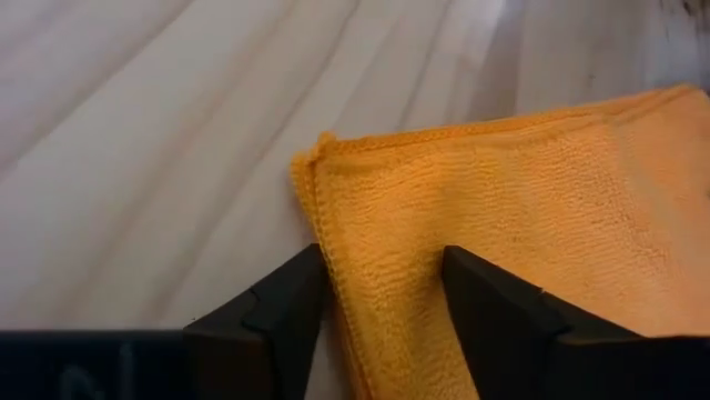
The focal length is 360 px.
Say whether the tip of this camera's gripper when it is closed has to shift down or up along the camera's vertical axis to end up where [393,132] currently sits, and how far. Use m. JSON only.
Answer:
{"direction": "up", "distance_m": 0.042}

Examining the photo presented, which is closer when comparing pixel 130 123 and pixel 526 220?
pixel 130 123

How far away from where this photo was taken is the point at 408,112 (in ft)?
0.427

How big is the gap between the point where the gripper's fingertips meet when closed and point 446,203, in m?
0.027

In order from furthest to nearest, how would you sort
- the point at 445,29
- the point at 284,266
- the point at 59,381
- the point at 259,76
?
the point at 445,29, the point at 259,76, the point at 284,266, the point at 59,381

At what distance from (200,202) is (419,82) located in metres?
0.090

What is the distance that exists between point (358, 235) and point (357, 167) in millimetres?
21

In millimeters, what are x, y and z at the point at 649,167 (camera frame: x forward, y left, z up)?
(157, -129, 16)

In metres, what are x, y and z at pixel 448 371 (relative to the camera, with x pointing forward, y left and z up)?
(0.100, -0.025, -0.047)

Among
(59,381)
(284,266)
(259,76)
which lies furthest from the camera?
(259,76)

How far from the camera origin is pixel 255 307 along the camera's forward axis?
6.6 cm

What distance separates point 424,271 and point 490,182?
1.66 inches

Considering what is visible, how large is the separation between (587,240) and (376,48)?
106 millimetres

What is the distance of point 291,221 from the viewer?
0.331 feet

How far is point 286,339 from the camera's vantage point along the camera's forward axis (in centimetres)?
6.6

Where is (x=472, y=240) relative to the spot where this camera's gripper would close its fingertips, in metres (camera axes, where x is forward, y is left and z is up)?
(0.006, -0.027, 0.007)

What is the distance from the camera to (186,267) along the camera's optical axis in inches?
3.55

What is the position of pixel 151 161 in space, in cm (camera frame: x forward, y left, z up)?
(9.7, 5.6, 1.1)

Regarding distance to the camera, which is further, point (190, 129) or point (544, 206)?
point (544, 206)

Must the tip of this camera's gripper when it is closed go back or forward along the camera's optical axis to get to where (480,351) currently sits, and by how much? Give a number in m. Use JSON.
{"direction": "back", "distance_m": 0.027}

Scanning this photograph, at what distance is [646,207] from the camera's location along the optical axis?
0.147m

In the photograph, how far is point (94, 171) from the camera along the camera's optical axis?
92 mm

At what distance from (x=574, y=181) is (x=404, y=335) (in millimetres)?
93

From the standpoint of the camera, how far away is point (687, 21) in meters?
0.226

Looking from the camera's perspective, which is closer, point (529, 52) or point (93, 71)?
point (93, 71)

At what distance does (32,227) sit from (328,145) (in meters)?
0.076

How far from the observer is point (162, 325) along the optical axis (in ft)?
0.277
